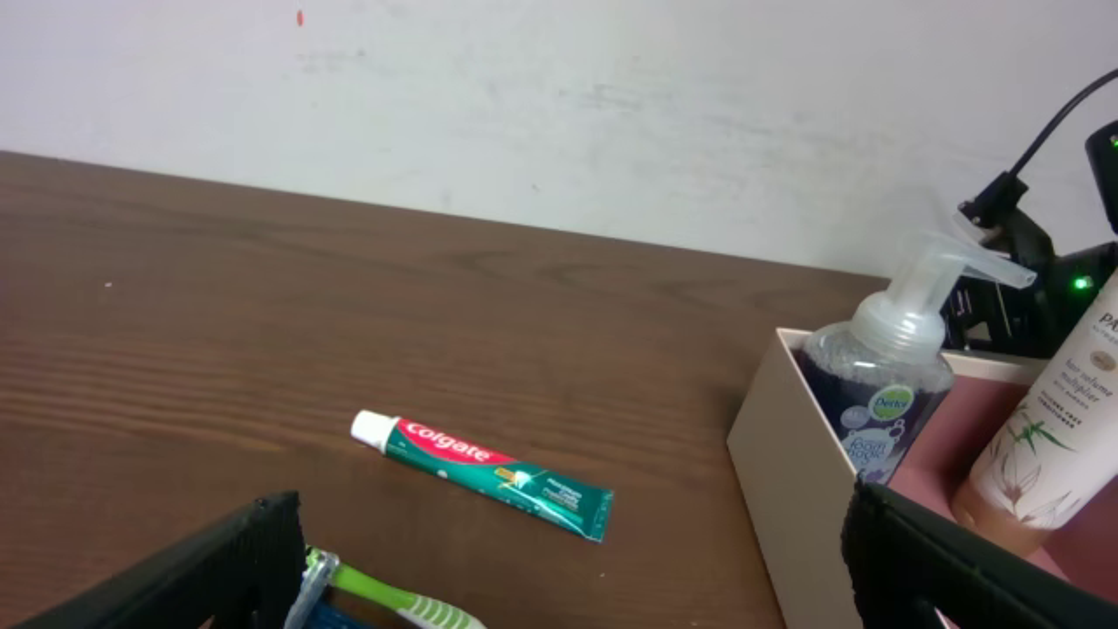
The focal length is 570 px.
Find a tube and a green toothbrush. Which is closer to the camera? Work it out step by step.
Tube: pixel (568, 504), depth ≈ 29.6 cm
Green toothbrush: pixel (346, 582), depth ≈ 24.2 cm
Compare the depths: 24.2 < 29.6
Closer: green toothbrush
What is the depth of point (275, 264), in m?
0.461
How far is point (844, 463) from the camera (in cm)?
24.5
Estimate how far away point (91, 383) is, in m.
0.322
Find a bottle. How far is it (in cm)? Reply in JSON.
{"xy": [876, 369], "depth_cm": 28.4}
